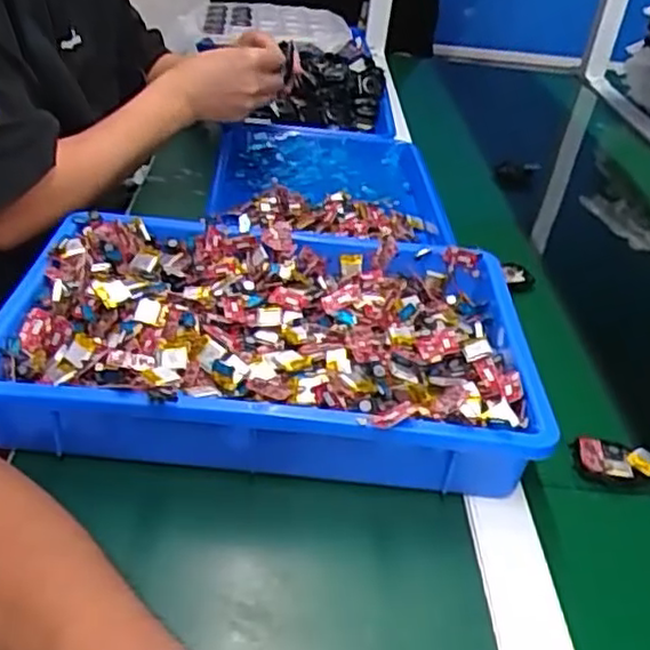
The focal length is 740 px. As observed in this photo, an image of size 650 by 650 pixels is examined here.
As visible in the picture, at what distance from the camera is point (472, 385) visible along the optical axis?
496mm

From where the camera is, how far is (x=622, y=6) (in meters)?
1.363

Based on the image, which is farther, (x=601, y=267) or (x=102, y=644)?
(x=601, y=267)

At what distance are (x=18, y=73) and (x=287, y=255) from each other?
30.1 cm

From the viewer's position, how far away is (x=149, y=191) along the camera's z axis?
0.844 m

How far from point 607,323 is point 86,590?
148.8 centimetres

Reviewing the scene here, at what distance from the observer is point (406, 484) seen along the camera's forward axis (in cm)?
47.9

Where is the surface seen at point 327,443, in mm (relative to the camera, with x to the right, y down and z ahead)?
(1, 72, 451)

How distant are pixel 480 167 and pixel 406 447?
1190mm

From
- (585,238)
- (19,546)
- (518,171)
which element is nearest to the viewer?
(19,546)

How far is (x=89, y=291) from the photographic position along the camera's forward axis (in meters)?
0.516

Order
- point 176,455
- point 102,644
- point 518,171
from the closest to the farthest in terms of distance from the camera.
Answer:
point 102,644, point 176,455, point 518,171

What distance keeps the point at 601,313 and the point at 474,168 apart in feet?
1.371

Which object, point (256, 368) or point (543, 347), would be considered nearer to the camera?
point (256, 368)

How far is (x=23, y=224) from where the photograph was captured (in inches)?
28.36

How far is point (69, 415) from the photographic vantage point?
0.444 metres

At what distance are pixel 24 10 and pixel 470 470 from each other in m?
0.574

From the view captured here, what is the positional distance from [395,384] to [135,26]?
0.736 meters

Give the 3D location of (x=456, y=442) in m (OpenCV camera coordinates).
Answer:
(0.078, 0.070, 0.442)

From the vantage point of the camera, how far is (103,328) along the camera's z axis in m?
0.502

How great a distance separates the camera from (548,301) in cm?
110.9

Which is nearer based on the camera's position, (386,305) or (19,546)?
(19,546)

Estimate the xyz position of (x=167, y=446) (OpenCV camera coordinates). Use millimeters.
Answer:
(-100, 77, 465)
